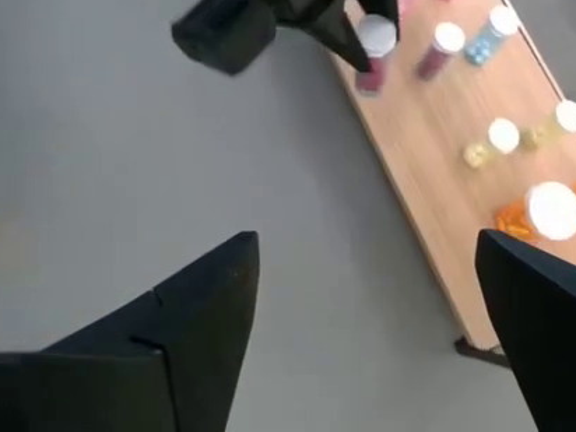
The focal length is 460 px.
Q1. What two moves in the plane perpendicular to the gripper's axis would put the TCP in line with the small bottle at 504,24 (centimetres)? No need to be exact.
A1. right 14 cm / up 4 cm

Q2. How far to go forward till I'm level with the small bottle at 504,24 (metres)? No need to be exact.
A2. 0.32 m

